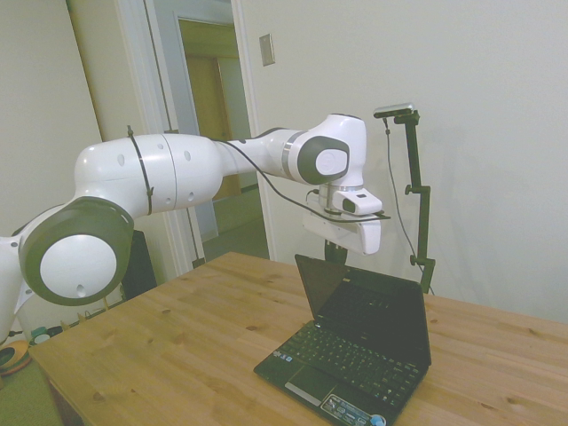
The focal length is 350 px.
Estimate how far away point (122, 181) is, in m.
0.43
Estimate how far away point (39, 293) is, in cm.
35.5
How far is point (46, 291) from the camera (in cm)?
35.3
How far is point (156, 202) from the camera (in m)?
0.46
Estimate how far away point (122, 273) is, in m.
0.40
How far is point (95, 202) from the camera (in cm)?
39.5
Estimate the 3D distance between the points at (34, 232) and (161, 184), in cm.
14.5
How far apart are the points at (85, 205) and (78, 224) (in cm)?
3.3
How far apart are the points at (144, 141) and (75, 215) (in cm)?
13.0
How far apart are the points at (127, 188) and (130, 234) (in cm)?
5.8
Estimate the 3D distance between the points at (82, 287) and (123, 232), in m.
0.07
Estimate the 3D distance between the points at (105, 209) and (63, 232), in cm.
5.3
